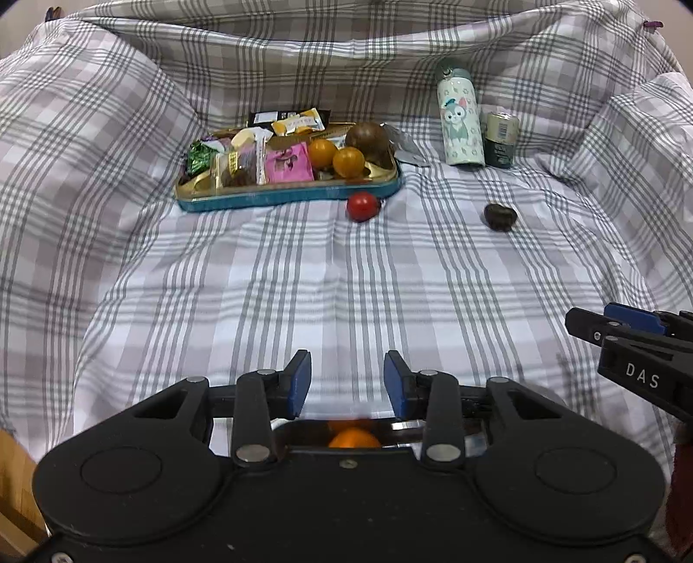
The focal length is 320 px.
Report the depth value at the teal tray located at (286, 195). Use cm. 38.7 cm
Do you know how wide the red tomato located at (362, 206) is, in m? 0.039 m
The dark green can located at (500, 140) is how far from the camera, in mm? 457 mm
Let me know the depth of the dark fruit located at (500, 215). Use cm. 35.7 cm
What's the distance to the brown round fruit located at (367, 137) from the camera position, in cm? 40.4 cm
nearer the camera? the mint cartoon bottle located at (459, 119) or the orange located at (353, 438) the orange
